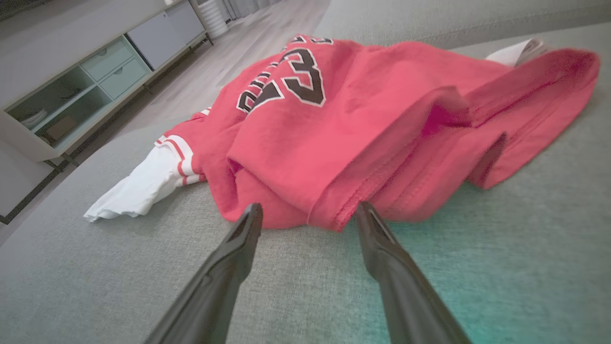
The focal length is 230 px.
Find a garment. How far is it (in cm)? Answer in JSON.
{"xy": [327, 105], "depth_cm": 20.0}
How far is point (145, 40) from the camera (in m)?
1.89
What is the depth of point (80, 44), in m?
1.75
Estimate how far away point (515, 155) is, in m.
0.12
